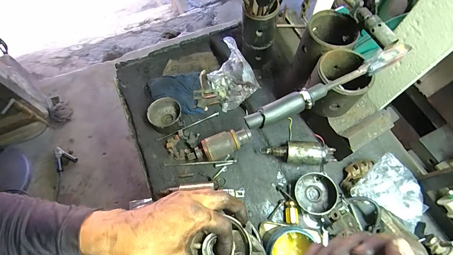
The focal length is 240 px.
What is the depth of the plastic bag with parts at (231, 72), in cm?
59.0
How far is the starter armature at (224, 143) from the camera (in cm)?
54.5
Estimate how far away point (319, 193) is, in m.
0.473
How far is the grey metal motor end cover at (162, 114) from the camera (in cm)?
58.4
